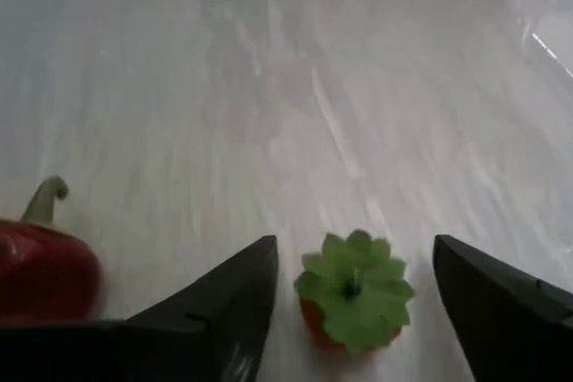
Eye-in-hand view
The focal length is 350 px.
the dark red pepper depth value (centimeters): 9
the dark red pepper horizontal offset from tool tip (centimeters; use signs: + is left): +9
